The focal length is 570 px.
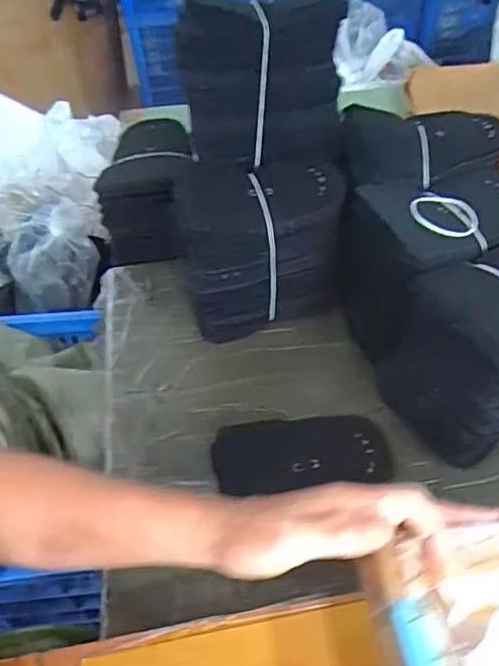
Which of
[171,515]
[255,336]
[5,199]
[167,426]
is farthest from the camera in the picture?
[5,199]

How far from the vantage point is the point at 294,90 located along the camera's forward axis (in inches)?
21.63

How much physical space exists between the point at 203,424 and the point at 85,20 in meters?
2.03

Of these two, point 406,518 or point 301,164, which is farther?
point 301,164

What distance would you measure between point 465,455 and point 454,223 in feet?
0.64

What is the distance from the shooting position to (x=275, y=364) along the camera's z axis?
1.847ft

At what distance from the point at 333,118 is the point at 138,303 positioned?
0.28 metres

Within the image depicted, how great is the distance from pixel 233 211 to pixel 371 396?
21.4cm

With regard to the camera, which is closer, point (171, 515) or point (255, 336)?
point (171, 515)

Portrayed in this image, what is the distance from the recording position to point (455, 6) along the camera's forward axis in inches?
91.97

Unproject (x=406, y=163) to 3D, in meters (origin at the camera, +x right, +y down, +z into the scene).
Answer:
(0.148, -0.158, 0.536)

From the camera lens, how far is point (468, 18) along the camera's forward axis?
8.025 ft

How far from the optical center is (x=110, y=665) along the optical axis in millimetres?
350

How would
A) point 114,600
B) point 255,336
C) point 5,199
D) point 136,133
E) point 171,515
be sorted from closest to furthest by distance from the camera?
1. point 171,515
2. point 114,600
3. point 255,336
4. point 136,133
5. point 5,199

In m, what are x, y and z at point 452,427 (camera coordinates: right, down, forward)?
(0.164, 0.077, 0.444)

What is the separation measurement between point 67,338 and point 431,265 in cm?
65.0

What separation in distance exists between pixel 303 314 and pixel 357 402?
4.78 inches

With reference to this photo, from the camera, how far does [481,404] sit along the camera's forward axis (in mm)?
404

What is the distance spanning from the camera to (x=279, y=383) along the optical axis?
54.5cm

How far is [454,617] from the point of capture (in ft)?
0.96

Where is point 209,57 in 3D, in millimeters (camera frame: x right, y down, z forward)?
(-32, -232, 507)

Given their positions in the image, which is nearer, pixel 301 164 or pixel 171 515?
pixel 171 515

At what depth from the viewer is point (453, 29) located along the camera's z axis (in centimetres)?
247.1
